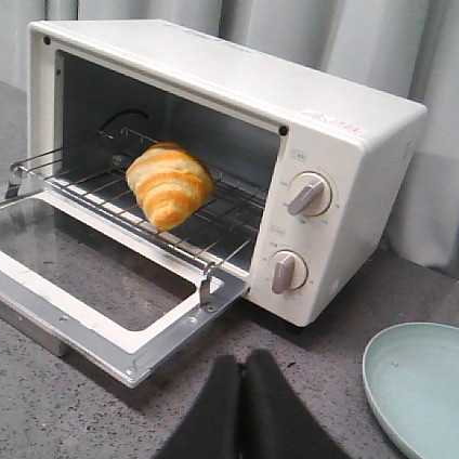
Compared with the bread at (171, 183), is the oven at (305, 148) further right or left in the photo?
Right.
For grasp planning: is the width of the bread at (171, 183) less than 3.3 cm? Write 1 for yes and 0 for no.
0
